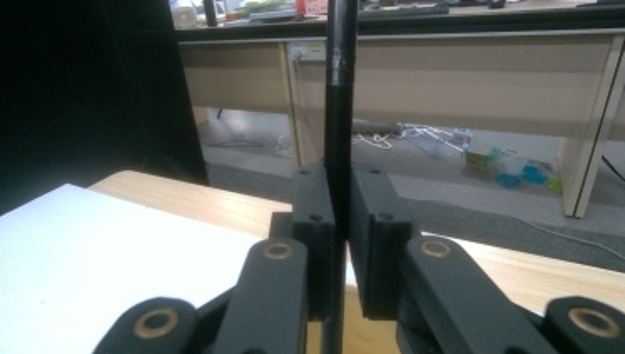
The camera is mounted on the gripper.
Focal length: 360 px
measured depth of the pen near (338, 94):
0.09 m
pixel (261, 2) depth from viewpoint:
1.65 m
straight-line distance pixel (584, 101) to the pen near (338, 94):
1.43 m
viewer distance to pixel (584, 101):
1.20 m
